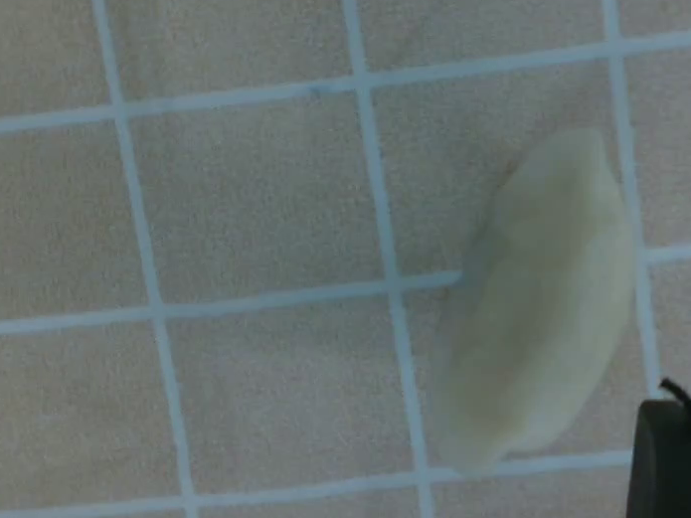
dist the point at (52, 25) to the point at (488, 170)? In m, please. Tell me briefly.

My estimate is 0.088 m.

dist the point at (543, 337) to the point at (34, 162)? In m, please. Tell me briefly.

Roughly 0.106 m.

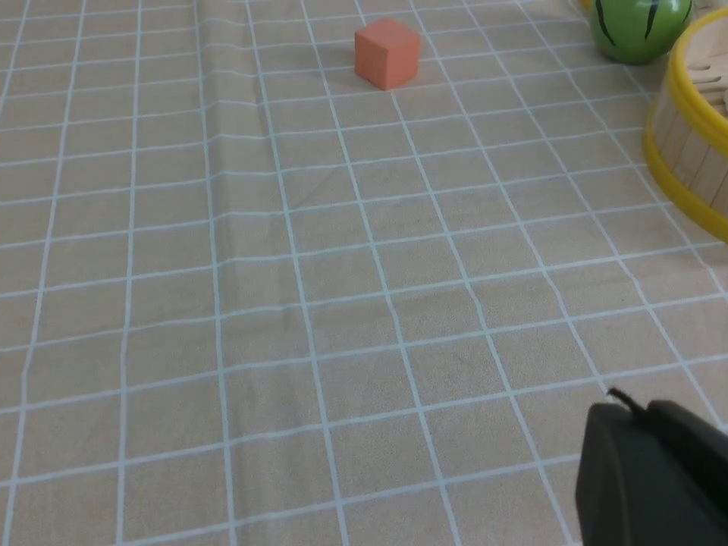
dist the point at (537, 334) to the point at (689, 516)? In m, please. Tell me briefly.

My estimate is 0.300 m.

dist the point at (321, 204) to the point at (581, 420)? In m, please. Tell me briefly.

Roughly 0.207 m.

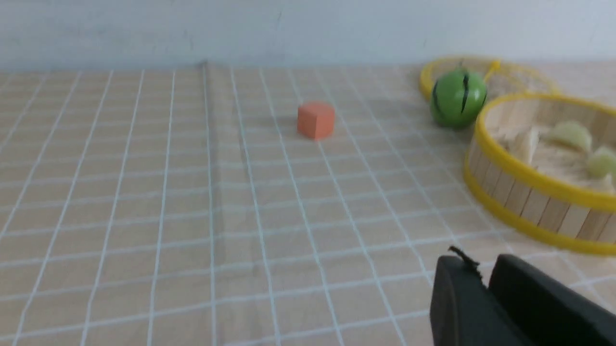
dist the point at (198, 270) to the point at (154, 102)? In m, please. Tell me briefly.

My estimate is 0.356 m.

dist the point at (139, 258) to the point at (181, 274)? In m, please. Tell me briefly.

Roughly 0.045 m.

